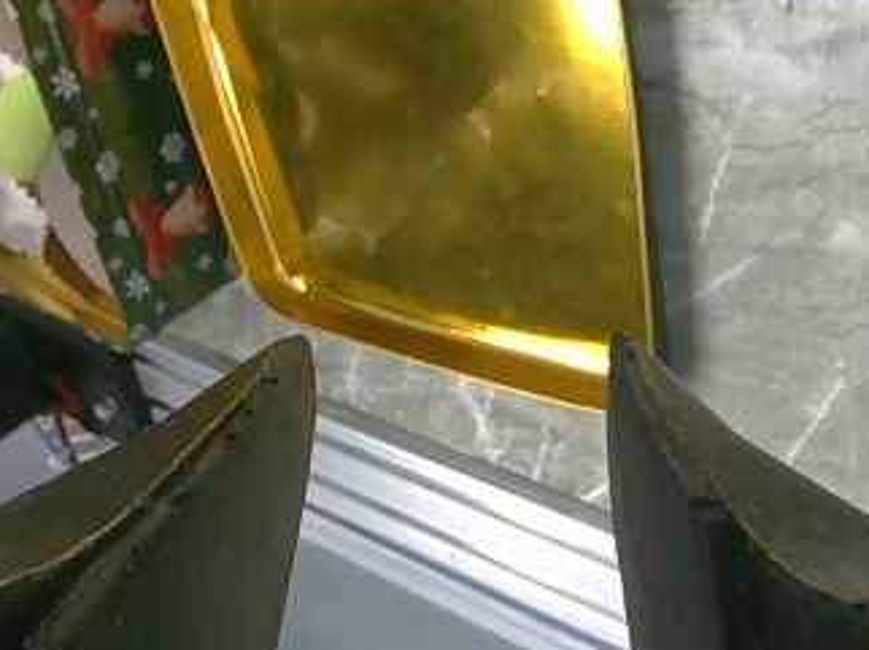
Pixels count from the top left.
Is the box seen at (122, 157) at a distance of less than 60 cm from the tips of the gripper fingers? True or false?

true

